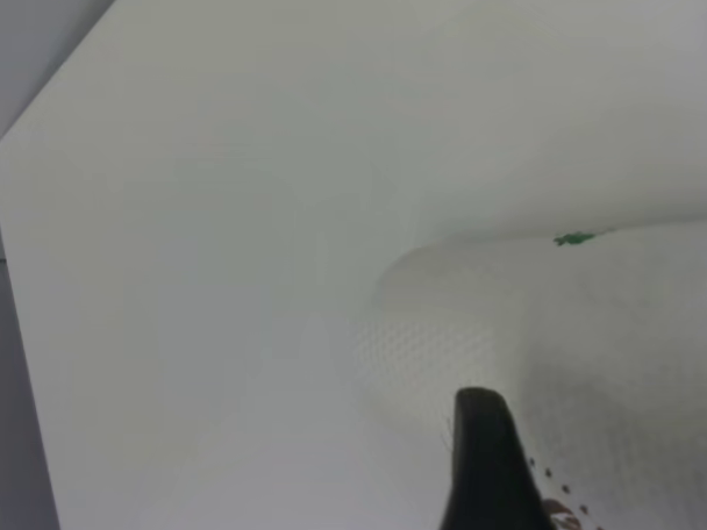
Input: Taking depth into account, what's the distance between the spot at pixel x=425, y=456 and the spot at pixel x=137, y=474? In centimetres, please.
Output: ~21.7 centimetres
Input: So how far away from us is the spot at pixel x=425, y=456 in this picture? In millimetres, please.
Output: ~284 millimetres
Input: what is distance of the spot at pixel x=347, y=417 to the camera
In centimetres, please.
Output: ~31.2 centimetres
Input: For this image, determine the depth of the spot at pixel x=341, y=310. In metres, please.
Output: ~0.312 metres
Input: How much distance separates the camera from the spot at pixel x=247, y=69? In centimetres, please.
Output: ~34.8 centimetres
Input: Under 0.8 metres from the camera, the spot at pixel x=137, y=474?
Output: yep
